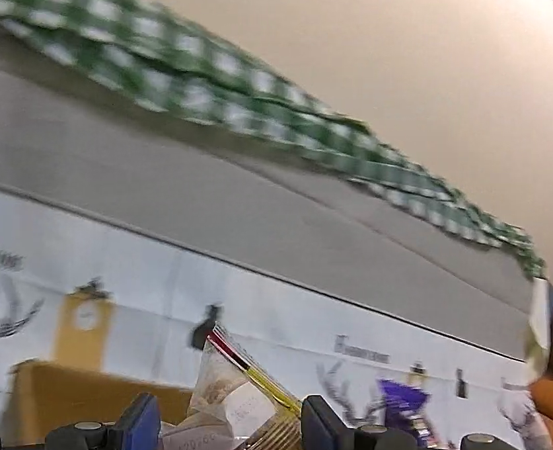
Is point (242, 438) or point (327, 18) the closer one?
point (242, 438)

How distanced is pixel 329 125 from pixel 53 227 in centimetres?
43.1

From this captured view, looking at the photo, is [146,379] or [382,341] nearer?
[146,379]

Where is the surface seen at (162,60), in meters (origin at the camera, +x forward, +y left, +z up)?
(0.569, 0.134, 0.204)

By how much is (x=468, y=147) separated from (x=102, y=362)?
95.9cm

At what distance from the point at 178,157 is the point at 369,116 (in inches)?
18.71

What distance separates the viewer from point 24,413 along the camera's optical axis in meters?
0.235

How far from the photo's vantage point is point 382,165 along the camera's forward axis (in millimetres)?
815

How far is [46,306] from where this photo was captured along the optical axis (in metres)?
0.517

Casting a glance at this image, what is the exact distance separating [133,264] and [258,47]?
432 mm

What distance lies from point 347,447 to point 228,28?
0.762 metres

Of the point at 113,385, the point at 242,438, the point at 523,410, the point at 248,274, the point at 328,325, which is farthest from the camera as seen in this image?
the point at 523,410

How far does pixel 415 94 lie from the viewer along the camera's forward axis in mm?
996

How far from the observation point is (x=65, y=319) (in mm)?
527

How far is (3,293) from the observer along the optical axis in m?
0.490

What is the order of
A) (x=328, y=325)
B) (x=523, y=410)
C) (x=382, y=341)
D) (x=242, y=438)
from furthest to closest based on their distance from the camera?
(x=523, y=410) > (x=382, y=341) > (x=328, y=325) > (x=242, y=438)

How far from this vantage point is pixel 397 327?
873mm

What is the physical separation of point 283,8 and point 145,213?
45.3 cm

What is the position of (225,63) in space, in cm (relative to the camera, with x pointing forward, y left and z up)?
(64.3, 6.5, 22.1)

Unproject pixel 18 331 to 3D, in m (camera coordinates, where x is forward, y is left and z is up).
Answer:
(0.493, 0.291, -0.115)

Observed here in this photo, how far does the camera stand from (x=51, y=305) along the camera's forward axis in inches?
20.48

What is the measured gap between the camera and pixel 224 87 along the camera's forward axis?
2.076 ft

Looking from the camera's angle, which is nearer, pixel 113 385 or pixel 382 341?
pixel 113 385
